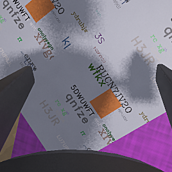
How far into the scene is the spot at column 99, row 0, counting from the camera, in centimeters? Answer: That's 18 cm.
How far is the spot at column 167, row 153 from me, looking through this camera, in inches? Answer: 8 in or so.
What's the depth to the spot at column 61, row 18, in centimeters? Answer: Somewhere near 20 cm.
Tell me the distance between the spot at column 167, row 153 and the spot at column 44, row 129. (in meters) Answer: 0.15 m
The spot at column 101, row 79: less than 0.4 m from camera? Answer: yes
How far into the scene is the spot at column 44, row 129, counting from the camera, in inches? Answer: Estimated at 10 in.
